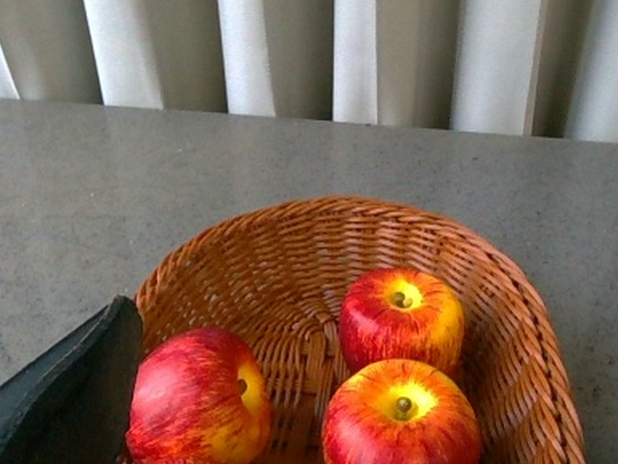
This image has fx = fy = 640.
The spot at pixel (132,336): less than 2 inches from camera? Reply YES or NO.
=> NO.
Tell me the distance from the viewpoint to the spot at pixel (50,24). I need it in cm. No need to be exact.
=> 71 centimeters.
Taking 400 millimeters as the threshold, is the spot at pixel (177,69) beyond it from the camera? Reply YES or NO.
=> YES.
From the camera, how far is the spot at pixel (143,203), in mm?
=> 573 millimeters.
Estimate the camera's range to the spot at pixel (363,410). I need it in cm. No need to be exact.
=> 28 centimeters.
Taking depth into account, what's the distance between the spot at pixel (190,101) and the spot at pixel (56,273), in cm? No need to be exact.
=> 31 centimeters.
